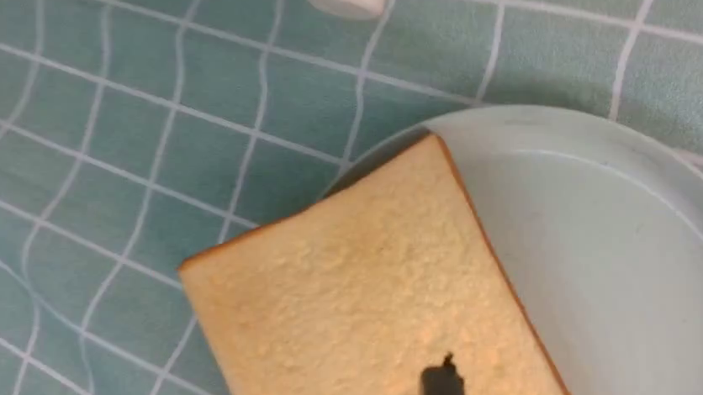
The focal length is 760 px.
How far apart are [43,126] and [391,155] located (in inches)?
8.92

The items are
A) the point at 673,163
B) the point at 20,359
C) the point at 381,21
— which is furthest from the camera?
the point at 20,359

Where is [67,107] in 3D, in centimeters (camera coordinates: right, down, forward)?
(-15.6, -4.9, 41.8)

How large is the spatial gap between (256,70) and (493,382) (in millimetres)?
193

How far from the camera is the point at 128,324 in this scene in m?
0.37

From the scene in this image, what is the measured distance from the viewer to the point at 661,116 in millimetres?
277

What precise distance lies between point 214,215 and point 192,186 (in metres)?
0.02

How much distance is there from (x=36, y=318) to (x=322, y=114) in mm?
194

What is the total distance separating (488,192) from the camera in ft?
0.99

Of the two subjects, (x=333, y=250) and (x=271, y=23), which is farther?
(x=271, y=23)

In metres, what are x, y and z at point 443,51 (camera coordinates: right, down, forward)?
(0.038, -0.060, 0.323)

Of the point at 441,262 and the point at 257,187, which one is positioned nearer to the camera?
the point at 441,262

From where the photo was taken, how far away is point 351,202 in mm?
274

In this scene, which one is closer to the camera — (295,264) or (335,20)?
(295,264)

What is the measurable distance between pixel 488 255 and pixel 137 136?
21.7 centimetres

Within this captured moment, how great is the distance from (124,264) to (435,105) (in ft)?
0.58

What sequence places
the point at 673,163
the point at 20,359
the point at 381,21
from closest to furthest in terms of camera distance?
the point at 673,163 → the point at 381,21 → the point at 20,359

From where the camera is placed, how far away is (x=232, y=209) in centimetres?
36.7

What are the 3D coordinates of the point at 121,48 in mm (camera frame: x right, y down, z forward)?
(-123, -80, 409)

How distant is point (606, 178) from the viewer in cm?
28.1

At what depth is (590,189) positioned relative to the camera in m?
0.28

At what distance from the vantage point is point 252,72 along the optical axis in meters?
0.37

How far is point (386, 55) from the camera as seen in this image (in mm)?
337
